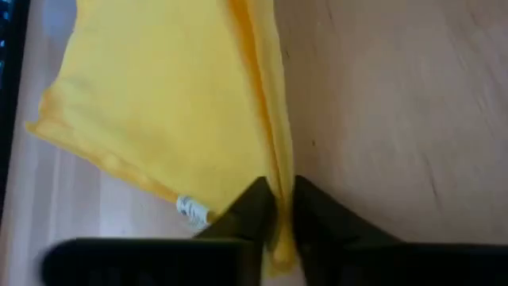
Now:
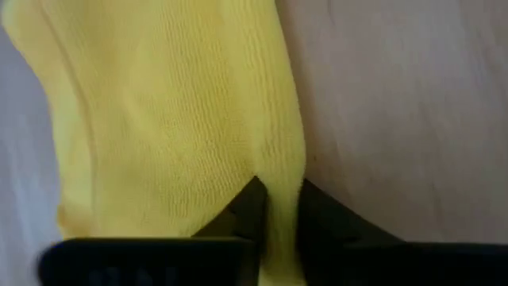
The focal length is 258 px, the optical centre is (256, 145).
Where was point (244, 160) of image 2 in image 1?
[251, 155]
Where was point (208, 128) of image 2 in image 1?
[225, 130]
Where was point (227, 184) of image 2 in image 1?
[235, 178]
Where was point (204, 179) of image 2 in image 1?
[216, 174]
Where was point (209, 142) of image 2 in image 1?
[224, 142]
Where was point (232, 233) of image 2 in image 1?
on the gripper
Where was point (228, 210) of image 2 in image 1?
on the gripper
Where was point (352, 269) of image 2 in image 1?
on the gripper
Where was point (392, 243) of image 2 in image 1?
on the gripper
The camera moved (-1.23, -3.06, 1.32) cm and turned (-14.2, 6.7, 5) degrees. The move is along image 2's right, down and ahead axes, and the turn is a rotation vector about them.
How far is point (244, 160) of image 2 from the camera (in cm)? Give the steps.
Match in image 1: (251, 155)
Lens distortion: small
Without the rotation = (251, 155) rotated by (14.2, -6.7, -5) degrees = (218, 92)
Disparity in y = 92 − 160 = -68 px
Pixels from centre = 92 − 145 = -53 px
Depth = (focal length × move down − pixels from centre × move ahead) / disparity = (258 × (-3.06) − (-53) × 1.32) / (-68) = (-789.48 − (-69.96)) / (-68) = -719.52 / (-68) = 10.6 cm
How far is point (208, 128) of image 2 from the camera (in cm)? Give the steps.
Match in image 1: (225, 130)
Lens distortion: small
Without the rotation = (225, 130) rotated by (14.2, -6.7, -5) degrees = (187, 67)
Disparity in y = 67 − 128 = -61 px
Pixels from centre = 67 − 145 = -78 px
Depth = (focal length × move down − pixels from centre × move ahead) / disparity = (258 × (-3.06) − (-78) × 1.32) / (-61) = (-789.48 − (-102.96)) / (-61) = -686.52 / (-61) = 11.3 cm
